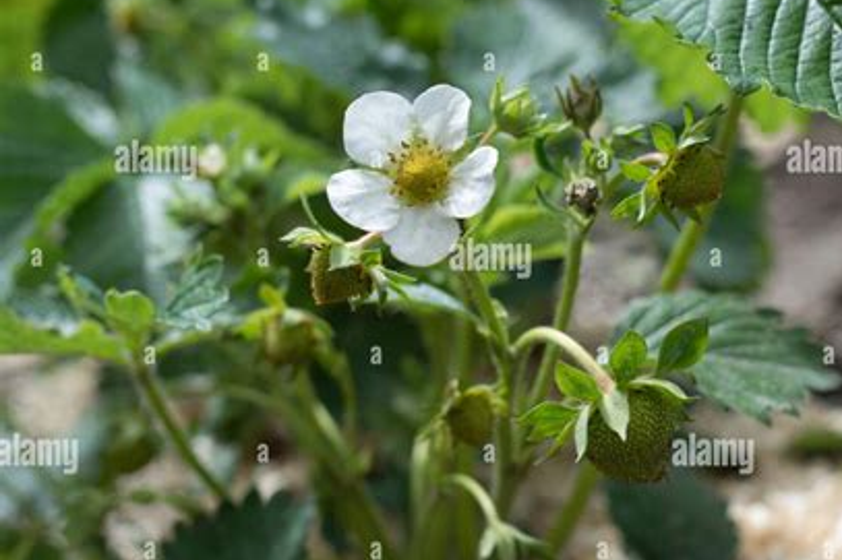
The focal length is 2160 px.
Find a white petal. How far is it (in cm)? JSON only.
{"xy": [377, 127], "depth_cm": 31.3}
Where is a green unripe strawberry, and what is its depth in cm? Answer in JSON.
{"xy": [640, 439], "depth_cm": 30.0}
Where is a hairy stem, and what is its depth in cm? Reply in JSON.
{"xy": [503, 383], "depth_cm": 32.7}
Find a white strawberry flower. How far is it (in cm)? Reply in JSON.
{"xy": [412, 172], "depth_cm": 30.9}
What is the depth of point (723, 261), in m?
0.43
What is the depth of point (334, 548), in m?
0.40
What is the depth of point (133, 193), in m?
0.42
